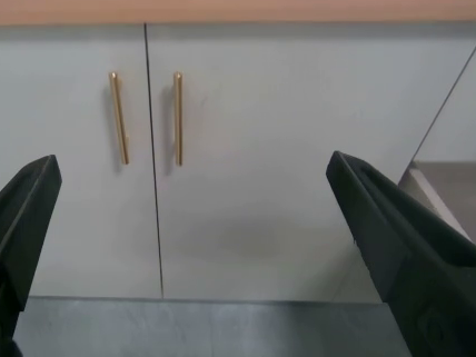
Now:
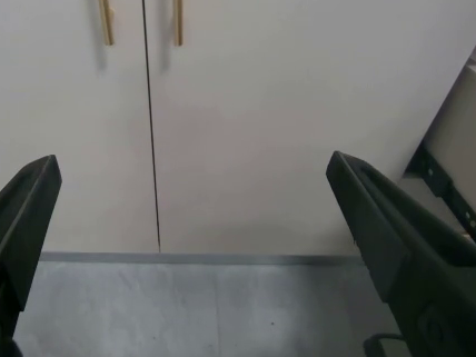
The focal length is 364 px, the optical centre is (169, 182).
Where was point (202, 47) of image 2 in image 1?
[198, 160]
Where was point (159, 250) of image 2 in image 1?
[162, 295]
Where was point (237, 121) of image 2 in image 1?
[227, 208]
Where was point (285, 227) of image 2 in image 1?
[269, 280]
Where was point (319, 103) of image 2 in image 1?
[293, 197]
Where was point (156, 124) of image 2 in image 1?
[161, 209]
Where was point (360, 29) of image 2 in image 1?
[323, 150]
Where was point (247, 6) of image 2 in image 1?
[233, 135]
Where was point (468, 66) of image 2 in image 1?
[410, 168]
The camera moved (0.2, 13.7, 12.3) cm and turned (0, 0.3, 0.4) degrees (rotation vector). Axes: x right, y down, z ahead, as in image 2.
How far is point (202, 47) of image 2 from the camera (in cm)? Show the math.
Match in image 1: (198, 160)
Lens distortion: small
With the camera's turn undone = (198, 160) rotated by (0, -0.3, -0.4) degrees = (196, 160)
Parallax in y = 160 - 47 = 113 px
Pixels from centre = 160 - 182 = -22 px
Depth = (focal length * move down - pixels from centre * move ahead) / parallax = (364 * 13.7 - (-22) * 12.3) / 113 = (4986.8 - (-270.6)) / 113 = 5257.4 / 113 = 46.5 cm
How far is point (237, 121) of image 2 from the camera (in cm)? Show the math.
Match in image 1: (227, 208)
Lens distortion: small
With the camera's turn undone = (227, 208) rotated by (0, -0.3, -0.4) degrees = (225, 208)
Parallax in y = 208 - 121 = 87 px
Pixels from centre = 208 - 182 = 26 px
Depth = (focal length * move down - pixels from centre * move ahead) / parallax = (364 * 13.7 - 26 * 12.3) / 87 = (4986.8 - 319.8) / 87 = 4667 / 87 = 53.6 cm
